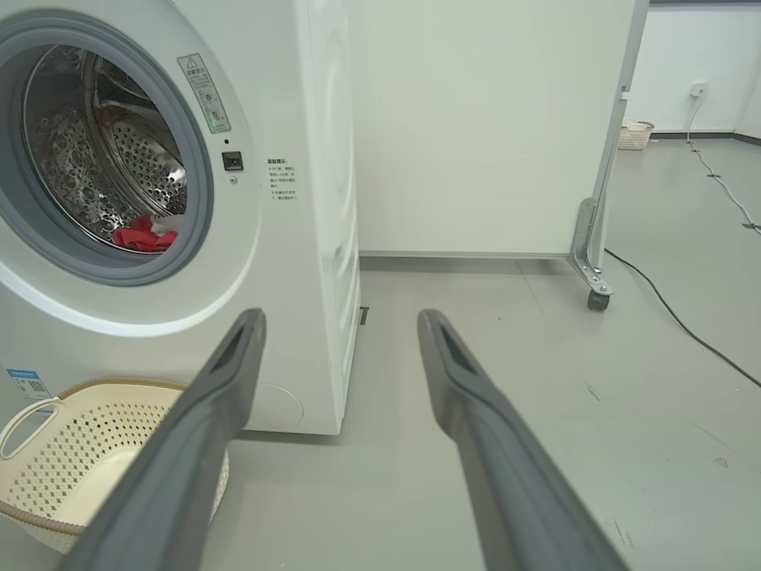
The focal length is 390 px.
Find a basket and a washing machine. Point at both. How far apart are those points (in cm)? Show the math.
Basket: pixel (46, 482), depth ≈ 55.8 cm
Washing machine: pixel (85, 153), depth ≈ 78.9 cm
Offset across the image ≈ 58.6 cm
Depth offset = 78.9 - 55.8 = 23.1 cm
Total distance = √(offset across the image² + depth offset²) = √(58.6² + 23.1²) = 63.0 cm
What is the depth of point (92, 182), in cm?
78.7
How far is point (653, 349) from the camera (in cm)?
78.3
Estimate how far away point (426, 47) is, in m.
0.841
